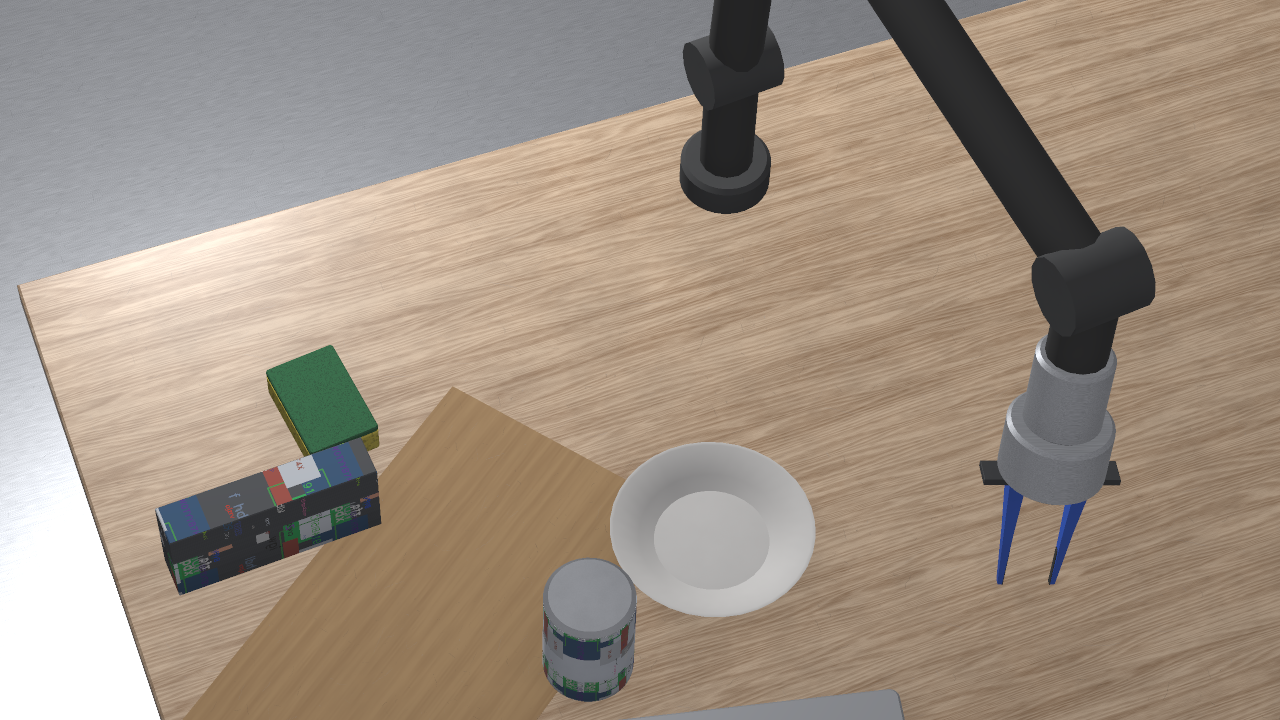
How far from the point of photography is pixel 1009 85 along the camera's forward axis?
282.7 centimetres

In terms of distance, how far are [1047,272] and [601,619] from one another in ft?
1.48

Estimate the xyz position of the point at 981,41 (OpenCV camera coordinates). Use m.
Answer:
(0.323, -0.302, 2.857)

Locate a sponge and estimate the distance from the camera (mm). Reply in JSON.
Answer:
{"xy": [321, 402], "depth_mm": 2561}

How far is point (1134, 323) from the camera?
2.67 metres

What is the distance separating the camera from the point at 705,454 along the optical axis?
2557 millimetres

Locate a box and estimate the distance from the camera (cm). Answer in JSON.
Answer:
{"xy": [269, 516], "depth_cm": 244.8}

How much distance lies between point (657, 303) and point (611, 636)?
413mm

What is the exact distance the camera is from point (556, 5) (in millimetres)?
4093

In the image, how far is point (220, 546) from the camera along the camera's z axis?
2.45 metres

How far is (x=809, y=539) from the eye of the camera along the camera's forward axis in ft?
8.23

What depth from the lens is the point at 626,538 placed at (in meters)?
2.51

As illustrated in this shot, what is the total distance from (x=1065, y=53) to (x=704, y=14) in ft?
4.24

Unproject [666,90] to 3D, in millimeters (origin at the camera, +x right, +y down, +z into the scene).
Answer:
(35, -358, 4012)

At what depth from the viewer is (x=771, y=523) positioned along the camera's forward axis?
253.4 cm

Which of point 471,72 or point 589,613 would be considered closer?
point 589,613

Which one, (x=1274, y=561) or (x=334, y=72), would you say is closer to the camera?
(x=1274, y=561)

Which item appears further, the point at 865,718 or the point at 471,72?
the point at 471,72

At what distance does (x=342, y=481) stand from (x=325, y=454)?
3.0 cm
